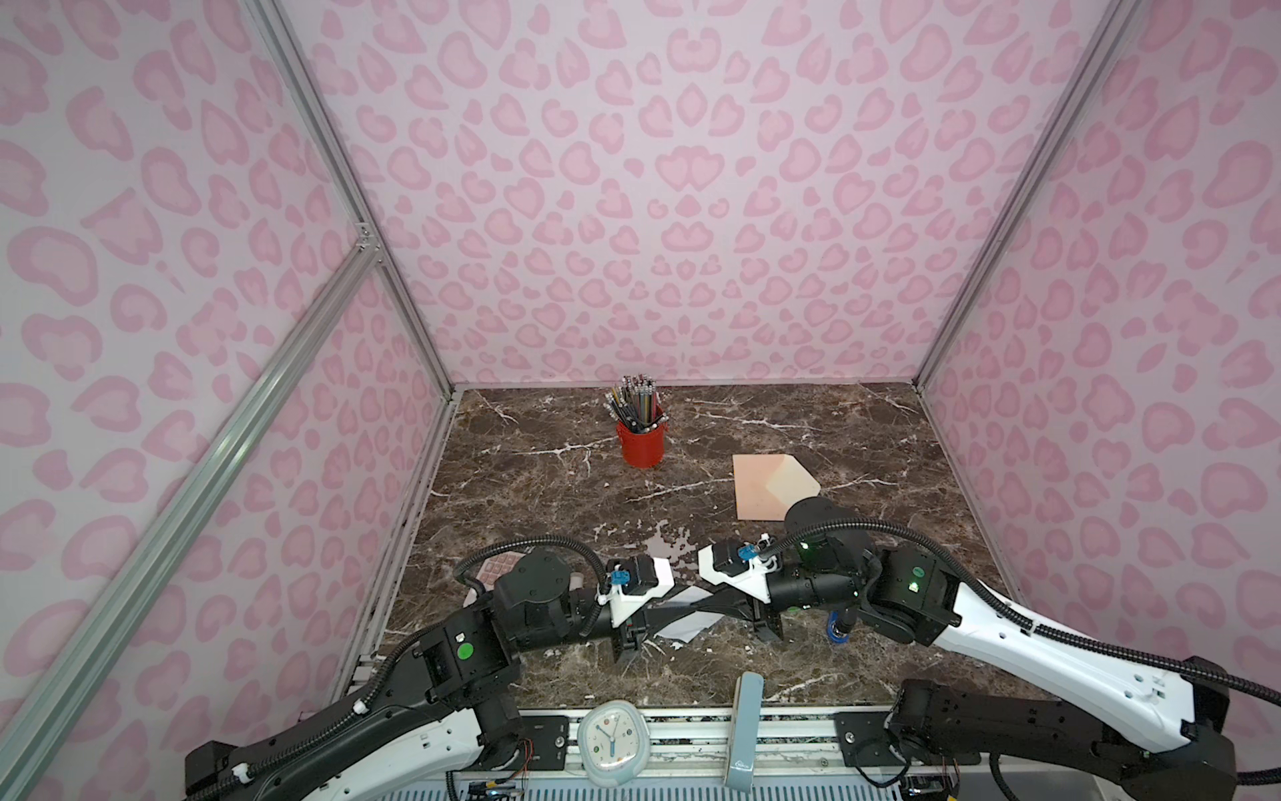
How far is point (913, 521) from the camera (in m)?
0.99
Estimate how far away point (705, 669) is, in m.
0.82
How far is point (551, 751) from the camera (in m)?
0.74
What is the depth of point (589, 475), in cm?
106.7
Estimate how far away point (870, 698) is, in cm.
78.8
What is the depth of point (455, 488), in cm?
105.1
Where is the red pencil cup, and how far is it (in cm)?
(639, 454), 108.6 cm
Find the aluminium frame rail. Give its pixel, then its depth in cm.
(680, 743), 75.8 cm
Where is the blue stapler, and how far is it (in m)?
(836, 637), 0.844 m
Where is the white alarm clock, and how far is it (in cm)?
(614, 737), 72.7 cm
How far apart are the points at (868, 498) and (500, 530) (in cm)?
74.7
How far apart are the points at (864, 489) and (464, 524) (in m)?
0.82
